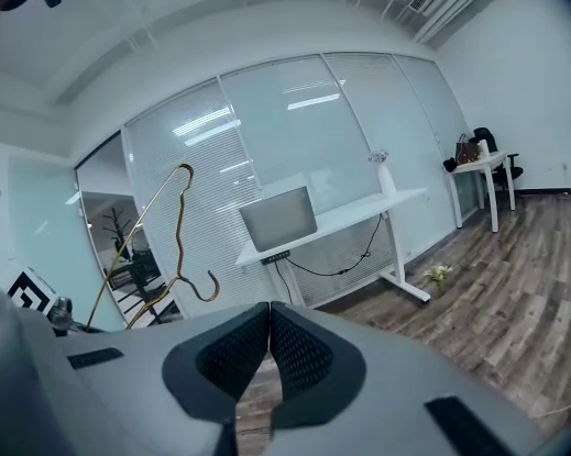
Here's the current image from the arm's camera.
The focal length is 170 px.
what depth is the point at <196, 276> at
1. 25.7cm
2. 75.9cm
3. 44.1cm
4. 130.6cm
4. 130.6cm
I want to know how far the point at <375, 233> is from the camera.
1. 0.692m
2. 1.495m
2. 1.495m
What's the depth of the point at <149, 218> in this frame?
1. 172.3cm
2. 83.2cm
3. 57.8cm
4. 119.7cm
4. 119.7cm
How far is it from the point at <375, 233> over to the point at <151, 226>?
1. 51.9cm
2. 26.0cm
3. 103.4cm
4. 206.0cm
4. 206.0cm
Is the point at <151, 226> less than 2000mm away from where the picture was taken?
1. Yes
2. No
1. Yes
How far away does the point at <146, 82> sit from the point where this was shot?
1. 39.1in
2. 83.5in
1. 39.1in
